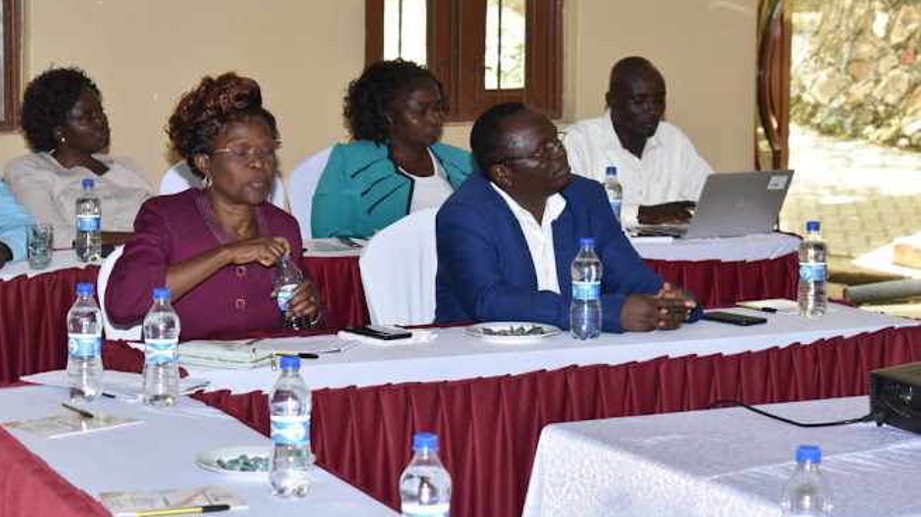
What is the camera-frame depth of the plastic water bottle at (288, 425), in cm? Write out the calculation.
Opposite edges: (292, 355), (291, 497)
Physical size parallel to the image plane ≈ 21.7 cm
Apparent size = √((292 − 291)² + (497 − 355)²) = 142 px
Focal length ≈ 1420 px
Distance from the camera = focal length × physical size / apparent size = 1420 × 21.7 / 142 = 217.0 cm
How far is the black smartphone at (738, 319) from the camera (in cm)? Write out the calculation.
Opposite edges: (702, 314), (766, 323)
Physical size parallel to the image plane ≈ 16.5 cm
Apparent size = √((766 − 702)² + (323 − 314)²) = 65 px
Distance from the camera = focal length × physical size / apparent size = 1420 × 16.5 / 65 = 360.5 cm
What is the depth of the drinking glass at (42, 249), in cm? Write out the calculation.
Opposite edges: (41, 223), (39, 270)
Physical size parallel to the image plane ≈ 14.9 cm
Apparent size = √((41 − 39)² + (270 − 223)²) = 47 px
Distance from the camera = focal length × physical size / apparent size = 1420 × 14.9 / 47 = 450.2 cm
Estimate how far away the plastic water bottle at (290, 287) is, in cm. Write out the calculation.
Opposite edges: (284, 256), (295, 330)
Physical size parallel to the image plane ≈ 18.6 cm
Apparent size = √((295 − 284)² + (330 − 256)²) = 75 px
Distance from the camera = focal length × physical size / apparent size = 1420 × 18.6 / 75 = 352.2 cm
